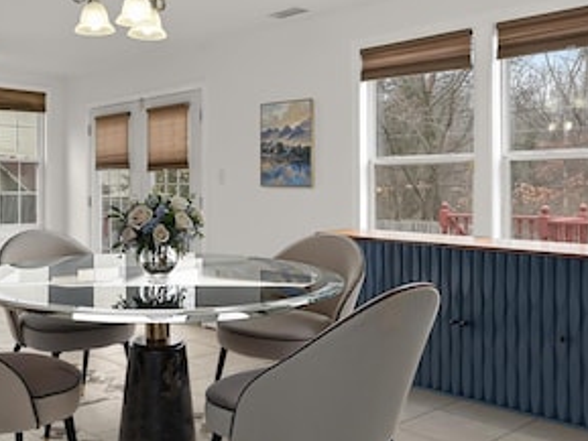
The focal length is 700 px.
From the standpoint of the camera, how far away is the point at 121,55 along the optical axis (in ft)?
21.1

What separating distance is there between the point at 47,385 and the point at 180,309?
0.54 meters

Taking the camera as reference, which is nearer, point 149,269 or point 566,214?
point 149,269

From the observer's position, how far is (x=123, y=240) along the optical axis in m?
2.84

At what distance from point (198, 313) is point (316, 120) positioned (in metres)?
3.21

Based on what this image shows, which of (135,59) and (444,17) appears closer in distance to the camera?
(444,17)

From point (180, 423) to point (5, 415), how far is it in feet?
2.63

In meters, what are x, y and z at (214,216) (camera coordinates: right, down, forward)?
(-0.69, -0.04, 6.01)

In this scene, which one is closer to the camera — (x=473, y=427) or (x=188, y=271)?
(x=188, y=271)

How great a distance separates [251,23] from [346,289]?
2.89 metres

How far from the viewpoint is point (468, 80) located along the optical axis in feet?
14.9

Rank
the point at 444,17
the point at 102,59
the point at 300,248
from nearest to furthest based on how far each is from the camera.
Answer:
the point at 300,248 → the point at 444,17 → the point at 102,59

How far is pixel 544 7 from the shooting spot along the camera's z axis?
161 inches

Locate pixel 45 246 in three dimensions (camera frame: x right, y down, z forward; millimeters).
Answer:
(-1373, 153, 3774)

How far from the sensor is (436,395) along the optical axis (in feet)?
14.3

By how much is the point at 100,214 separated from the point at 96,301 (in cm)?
524

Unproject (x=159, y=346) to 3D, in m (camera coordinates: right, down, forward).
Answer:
(-0.53, 0.48, 2.75)

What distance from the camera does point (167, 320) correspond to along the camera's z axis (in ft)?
7.01

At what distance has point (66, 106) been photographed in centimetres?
747

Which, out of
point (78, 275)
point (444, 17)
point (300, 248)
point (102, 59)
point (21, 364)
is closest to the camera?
point (21, 364)

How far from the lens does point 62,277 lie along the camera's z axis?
9.33 ft

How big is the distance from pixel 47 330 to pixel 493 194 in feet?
8.77

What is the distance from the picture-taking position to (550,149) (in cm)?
426
